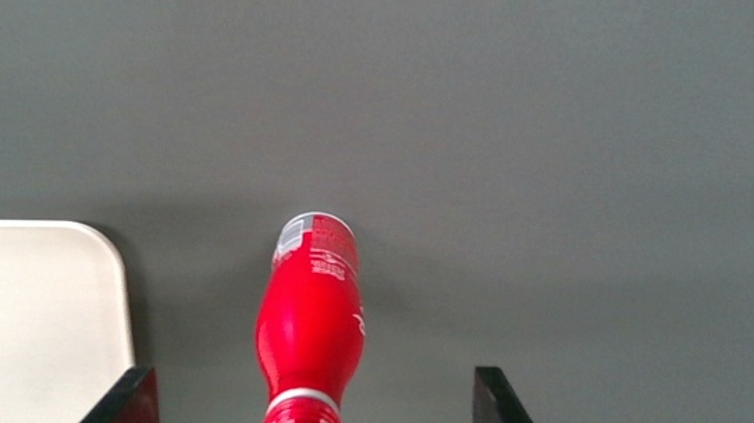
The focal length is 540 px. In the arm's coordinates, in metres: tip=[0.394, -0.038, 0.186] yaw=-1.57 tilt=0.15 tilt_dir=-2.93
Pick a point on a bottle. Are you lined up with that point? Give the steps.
Bottle: pixel (310, 324)
Spot straight below the gripper: (318, 192)
Offset right in the picture ≈ -0.003 m
Offset up in the picture ≈ -0.022 m
Picture right, in the arm's axes = (cos(yaw), sin(yaw)) = (cos(-1.57), sin(-1.57)) = (0.001, -1.000)
Picture up, in the arm's axes = (-sin(yaw), cos(yaw)) = (1.000, 0.001)
Move = offset right × picture right + offset up × picture up = -0.003 × (0.001, -1.000) + (-0.022) × (1.000, 0.001) = (-0.022, 0.003) m
Target = tip + move = (0.394, -0.038) + (-0.022, 0.003) = (0.372, -0.035) m
Length of the move = √((-0.022)² + 0.003²) = 0.022 m
Lined up (within 0.02 m)? 0.022 ≥ 0.02, so no
